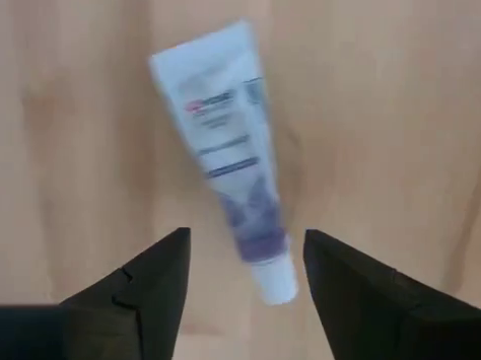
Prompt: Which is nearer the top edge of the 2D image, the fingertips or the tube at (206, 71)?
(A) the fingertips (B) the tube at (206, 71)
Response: B

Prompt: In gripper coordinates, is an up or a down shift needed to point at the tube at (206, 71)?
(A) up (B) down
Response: A

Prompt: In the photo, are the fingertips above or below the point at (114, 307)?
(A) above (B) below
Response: A

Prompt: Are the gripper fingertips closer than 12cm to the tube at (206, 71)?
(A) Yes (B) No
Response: A

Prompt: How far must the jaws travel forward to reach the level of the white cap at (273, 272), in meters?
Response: 0.008m

